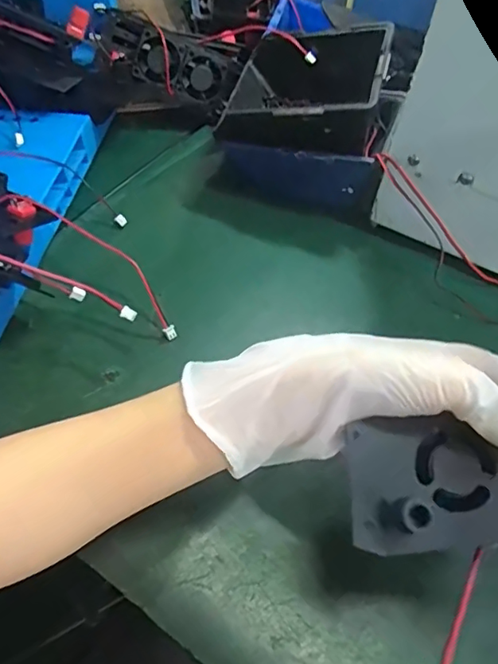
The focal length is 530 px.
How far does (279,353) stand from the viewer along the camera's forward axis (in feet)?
0.792

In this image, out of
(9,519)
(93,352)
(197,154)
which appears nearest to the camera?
(9,519)

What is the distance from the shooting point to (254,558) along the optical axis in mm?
282

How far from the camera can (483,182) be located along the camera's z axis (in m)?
0.372

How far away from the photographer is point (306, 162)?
417 millimetres

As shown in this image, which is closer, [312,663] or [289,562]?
[312,663]

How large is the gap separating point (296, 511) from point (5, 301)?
9.01 inches

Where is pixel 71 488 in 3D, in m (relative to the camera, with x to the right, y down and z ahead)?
(-0.080, 0.070, 0.240)

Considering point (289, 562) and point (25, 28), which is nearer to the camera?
point (289, 562)

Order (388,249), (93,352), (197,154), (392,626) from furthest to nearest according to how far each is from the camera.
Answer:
(197,154)
(388,249)
(93,352)
(392,626)

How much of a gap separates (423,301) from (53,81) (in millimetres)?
356

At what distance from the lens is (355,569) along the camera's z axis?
0.283m

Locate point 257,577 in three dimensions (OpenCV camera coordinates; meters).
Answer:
(0.004, 0.127, 0.276)

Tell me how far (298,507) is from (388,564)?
0.055 meters

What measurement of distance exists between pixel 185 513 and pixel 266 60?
0.396 meters

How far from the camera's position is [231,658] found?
0.829 feet

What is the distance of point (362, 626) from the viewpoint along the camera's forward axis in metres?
0.266

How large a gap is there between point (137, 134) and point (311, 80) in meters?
0.174

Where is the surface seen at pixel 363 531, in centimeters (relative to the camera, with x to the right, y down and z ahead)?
(4.9, 8.5, 22.6)

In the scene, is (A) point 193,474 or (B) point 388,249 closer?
(A) point 193,474

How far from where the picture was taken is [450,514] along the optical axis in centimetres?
23.2

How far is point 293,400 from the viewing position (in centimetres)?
23.5

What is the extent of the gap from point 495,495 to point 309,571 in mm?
104
